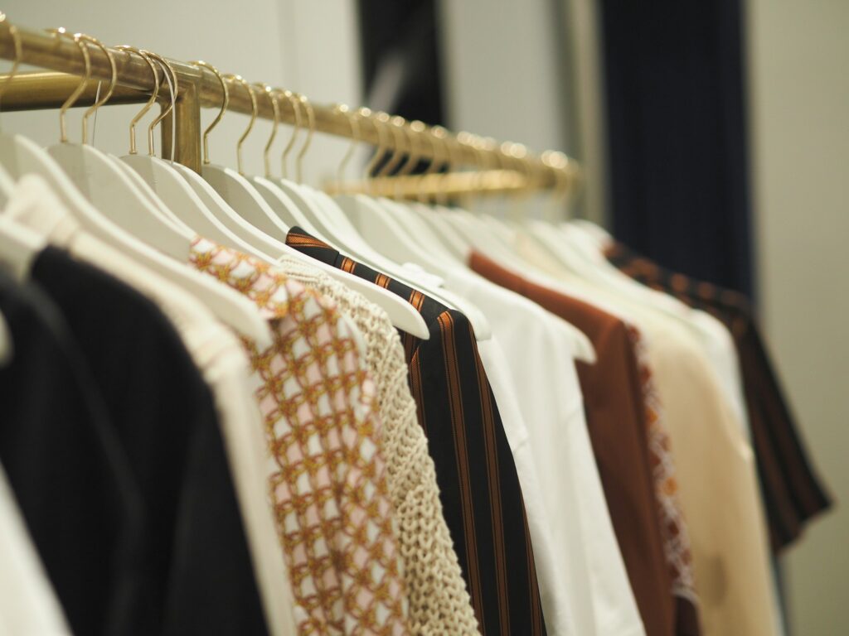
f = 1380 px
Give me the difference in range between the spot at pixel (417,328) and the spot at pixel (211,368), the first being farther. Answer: about 22.3 cm
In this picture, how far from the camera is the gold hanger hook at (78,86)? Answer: about 117.5 cm
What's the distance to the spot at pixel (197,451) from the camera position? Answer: about 89.4 cm
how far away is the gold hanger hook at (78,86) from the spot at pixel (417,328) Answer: about 35.5 cm
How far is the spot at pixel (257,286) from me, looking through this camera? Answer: about 105.6 cm
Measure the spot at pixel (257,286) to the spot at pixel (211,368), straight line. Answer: about 14.6 cm
